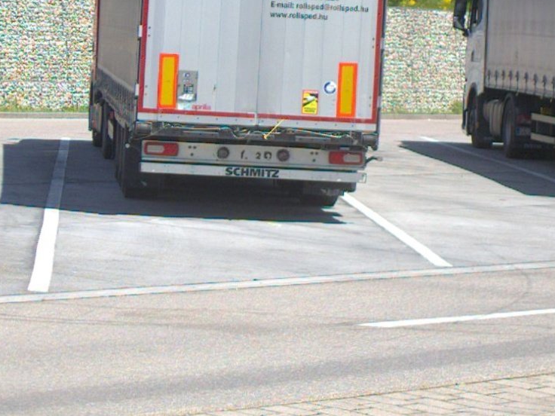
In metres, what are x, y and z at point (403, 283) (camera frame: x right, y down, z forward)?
(0.99, 0.59, 20.51)

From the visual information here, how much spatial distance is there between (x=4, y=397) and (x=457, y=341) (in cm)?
411

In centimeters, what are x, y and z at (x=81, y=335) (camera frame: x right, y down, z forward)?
(-118, 77, 1560)

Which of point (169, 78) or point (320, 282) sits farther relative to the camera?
point (169, 78)

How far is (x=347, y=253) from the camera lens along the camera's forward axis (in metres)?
23.5

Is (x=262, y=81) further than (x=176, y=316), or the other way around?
(x=262, y=81)

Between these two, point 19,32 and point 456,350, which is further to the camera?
point 19,32

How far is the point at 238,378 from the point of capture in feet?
43.4

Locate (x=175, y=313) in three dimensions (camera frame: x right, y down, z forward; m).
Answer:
(-0.68, 0.70, 17.38)

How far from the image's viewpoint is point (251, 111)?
26782 mm

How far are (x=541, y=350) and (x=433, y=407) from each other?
3801mm

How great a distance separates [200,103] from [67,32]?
1140 inches

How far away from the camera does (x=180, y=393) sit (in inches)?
497

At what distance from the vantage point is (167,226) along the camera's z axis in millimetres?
25922

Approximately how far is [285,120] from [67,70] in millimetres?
28921

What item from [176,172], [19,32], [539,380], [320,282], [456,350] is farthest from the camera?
[19,32]

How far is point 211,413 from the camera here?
11728mm

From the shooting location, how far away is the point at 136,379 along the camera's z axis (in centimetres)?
1306

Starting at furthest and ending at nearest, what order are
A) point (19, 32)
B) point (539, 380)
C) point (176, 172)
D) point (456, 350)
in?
point (19, 32)
point (176, 172)
point (456, 350)
point (539, 380)

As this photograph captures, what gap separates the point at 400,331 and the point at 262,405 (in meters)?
4.11

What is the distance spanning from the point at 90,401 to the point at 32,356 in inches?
90.2

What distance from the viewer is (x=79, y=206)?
27475 mm

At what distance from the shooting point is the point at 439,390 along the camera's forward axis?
38.5 feet
